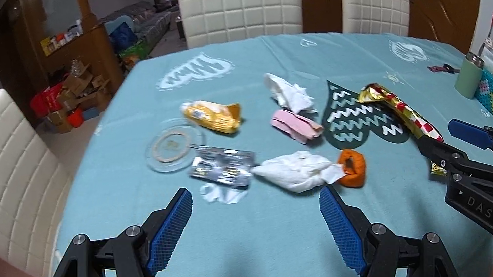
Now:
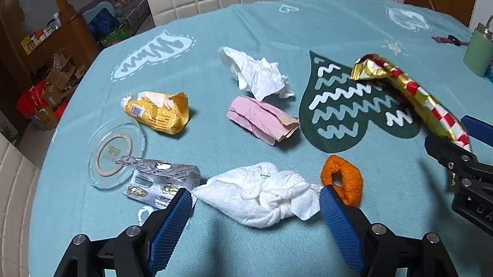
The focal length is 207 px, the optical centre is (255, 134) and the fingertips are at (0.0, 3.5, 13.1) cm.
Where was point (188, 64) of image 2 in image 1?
[231, 84]
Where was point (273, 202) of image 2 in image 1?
[310, 171]
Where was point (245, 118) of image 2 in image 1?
[285, 123]
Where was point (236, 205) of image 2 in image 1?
[286, 174]
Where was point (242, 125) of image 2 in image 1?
[282, 129]
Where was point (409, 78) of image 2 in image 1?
[399, 100]
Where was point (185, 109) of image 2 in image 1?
[237, 117]
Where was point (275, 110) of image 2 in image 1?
[306, 119]
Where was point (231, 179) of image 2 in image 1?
[279, 161]
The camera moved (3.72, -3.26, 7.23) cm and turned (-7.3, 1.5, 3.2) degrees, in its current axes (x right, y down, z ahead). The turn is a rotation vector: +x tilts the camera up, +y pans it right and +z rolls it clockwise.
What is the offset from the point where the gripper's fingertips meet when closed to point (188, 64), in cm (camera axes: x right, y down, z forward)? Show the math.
Same point in image 1: (231, 84)
Lens distortion: too large to triangulate
Depth ≈ 27.1 cm
Right of the camera ≈ -9.5 cm
Down from the camera ≈ -9.9 cm
Offset = (right, down, depth) - fingertips = (-9.5, -9.9, 27.1) - (0.0, 3.5, 13.1) = (-9.5, -13.4, 14.0) cm
If I closed now, would that point be between the fingertips? no
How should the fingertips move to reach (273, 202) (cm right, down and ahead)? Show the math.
Same point in image 1: (310, 171)
Lens distortion: small
Corrected for the turn = (310, 171) rotated by (7.3, -1.5, -3.2) degrees = (305, 141)
Parallax in y = 141 - 202 = -61 px
Pixels from centre = 141 - 134 = 7 px
Depth = (focal length · move down - pixels from centre · move ahead) / parallax = (207 · (-3.26) - 7 · 7.23) / (-61) = (-674.82 - 50.61) / (-61) = -725.43 / (-61) = 11.9 cm
Right of the camera ≈ 1.1 cm
Down from the camera ≈ 4.1 cm
Offset = (right, down, depth) - fingertips = (1.1, 4.1, 11.9) - (0.0, 3.5, 13.1) = (1.1, 0.6, -1.2) cm
If I closed now, would that point be between the fingertips? yes
